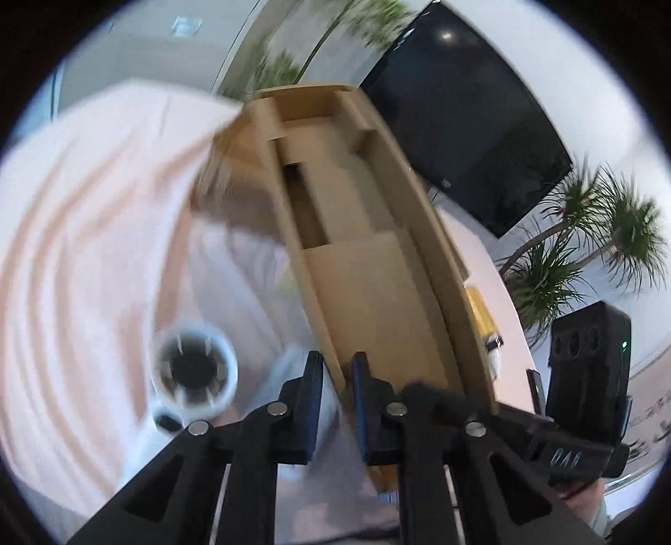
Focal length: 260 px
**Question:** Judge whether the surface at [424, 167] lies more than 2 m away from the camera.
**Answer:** Nope

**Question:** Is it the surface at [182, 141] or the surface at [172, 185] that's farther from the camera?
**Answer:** The surface at [182, 141]

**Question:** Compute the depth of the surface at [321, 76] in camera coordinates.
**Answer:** ~0.853 m

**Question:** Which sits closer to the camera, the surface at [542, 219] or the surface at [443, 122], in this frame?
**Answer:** The surface at [443, 122]

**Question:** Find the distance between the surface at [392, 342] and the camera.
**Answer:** ~0.161 m

